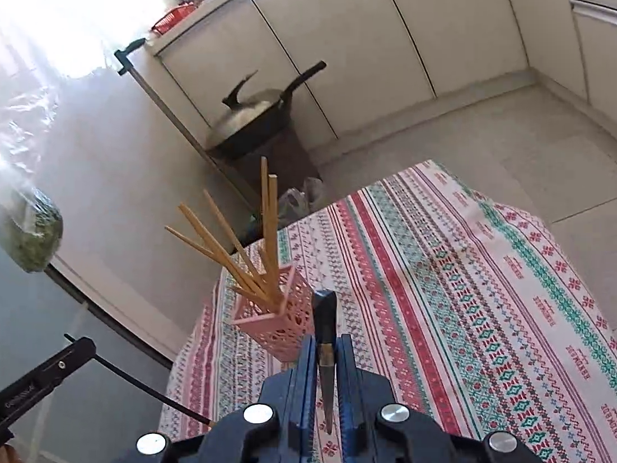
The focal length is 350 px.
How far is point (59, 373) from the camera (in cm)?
17.6
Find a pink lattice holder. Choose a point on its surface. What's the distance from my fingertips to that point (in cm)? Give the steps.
Where the fingertips would meet: at (329, 357), depth ≈ 12.9 cm
Pink lattice holder: at (281, 331), depth ≈ 38.3 cm
Ahead = object depth − fingertip depth = 38.3 − 12.9 = 25.4 cm
Right of the fingertips ≈ -5.3 cm
Down from the fingertips ≈ 4.1 cm
Distance = √(ahead² + right² + down²) = √(25.4² + (-5.3)² + 4.1²) = 26.3 cm
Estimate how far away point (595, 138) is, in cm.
73.8
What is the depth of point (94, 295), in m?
0.477
